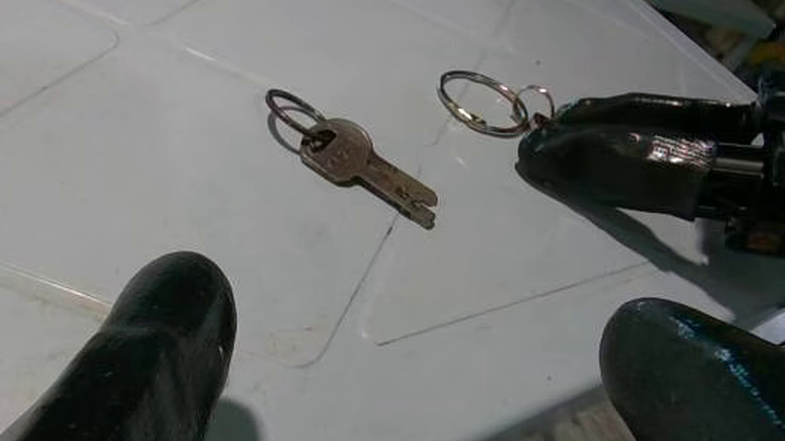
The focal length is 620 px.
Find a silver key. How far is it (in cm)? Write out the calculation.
Pixel: (338, 153)
Opposite edges: (309, 135), (437, 199)
Apparent span = sqrt((437 - 309)^2 + (199 - 135)^2) = 143 px
Actual span ≈ 4.7 cm
Distance from the camera = focal length * actual span / apparent span = 620 * 4.7 / 143 = 20.4 cm
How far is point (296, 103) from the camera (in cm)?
21.7
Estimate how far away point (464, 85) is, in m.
0.268
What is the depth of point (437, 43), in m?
0.286
